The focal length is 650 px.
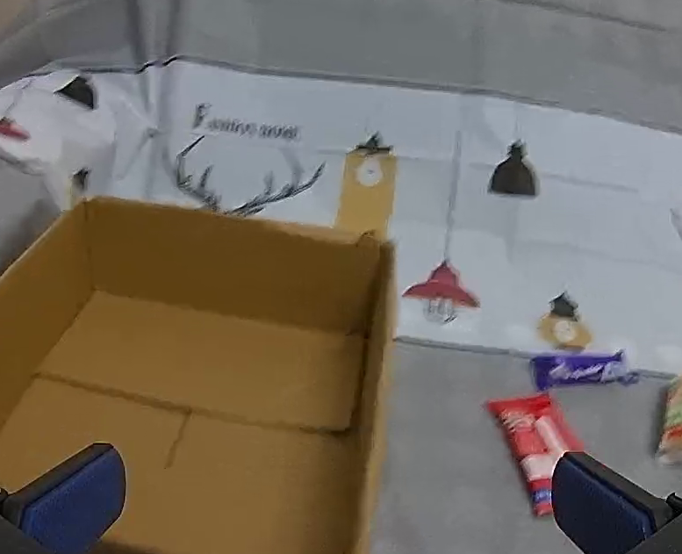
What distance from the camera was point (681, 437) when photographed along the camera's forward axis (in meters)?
0.509

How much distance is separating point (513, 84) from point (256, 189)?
329 mm

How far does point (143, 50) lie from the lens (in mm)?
778

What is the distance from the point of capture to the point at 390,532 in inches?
17.41

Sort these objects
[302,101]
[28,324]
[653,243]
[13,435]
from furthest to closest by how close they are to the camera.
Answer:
[302,101]
[653,243]
[28,324]
[13,435]

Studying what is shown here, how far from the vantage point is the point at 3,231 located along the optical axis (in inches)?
20.42

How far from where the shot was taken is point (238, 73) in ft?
2.495

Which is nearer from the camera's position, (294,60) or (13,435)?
(13,435)

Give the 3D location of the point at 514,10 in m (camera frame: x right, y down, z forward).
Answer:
(0.211, -0.326, 0.739)

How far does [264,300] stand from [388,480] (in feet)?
0.668

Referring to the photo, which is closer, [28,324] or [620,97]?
[28,324]

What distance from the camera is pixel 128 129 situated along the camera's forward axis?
75.4 cm

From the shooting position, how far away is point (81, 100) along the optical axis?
734 millimetres

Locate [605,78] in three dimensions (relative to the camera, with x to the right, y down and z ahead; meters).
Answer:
(0.322, -0.244, 0.736)

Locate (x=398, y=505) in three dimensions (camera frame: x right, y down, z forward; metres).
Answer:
(0.042, 0.169, 0.466)

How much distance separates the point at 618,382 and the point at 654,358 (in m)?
0.069

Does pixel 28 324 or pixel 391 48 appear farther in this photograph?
pixel 391 48

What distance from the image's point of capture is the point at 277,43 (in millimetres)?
766

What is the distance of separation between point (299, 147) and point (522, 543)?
1.669 feet

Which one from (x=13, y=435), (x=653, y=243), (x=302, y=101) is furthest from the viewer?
(x=302, y=101)

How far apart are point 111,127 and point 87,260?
0.232 metres

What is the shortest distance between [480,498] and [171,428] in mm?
239

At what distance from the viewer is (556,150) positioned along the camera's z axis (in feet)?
2.397
